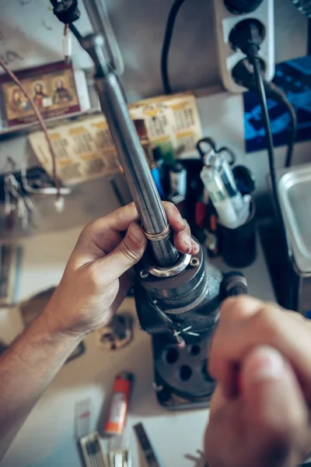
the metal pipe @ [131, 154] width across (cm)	1.8
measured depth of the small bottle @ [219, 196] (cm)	61.3
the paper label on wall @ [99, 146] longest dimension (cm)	19.0
